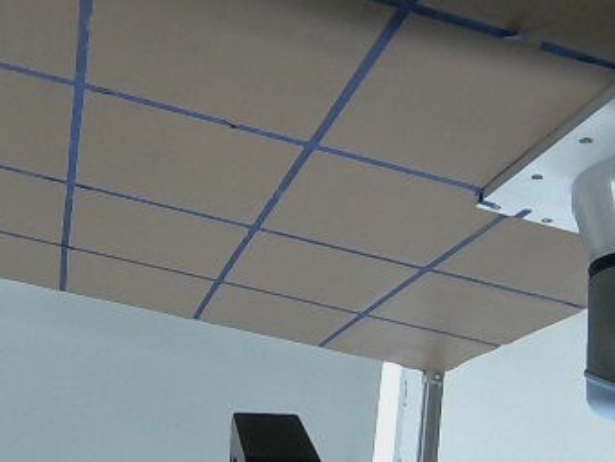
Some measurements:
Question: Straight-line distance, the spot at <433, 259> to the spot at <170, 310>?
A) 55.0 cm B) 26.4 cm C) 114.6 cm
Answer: A

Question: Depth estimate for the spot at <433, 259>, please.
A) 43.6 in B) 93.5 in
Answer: A

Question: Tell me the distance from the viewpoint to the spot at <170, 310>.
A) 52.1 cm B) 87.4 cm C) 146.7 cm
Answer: C

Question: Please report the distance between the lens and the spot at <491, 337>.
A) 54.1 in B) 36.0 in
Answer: A

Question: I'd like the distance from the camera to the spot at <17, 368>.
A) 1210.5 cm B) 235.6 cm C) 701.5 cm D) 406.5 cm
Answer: B

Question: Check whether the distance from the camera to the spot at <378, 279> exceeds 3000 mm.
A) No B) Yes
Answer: A

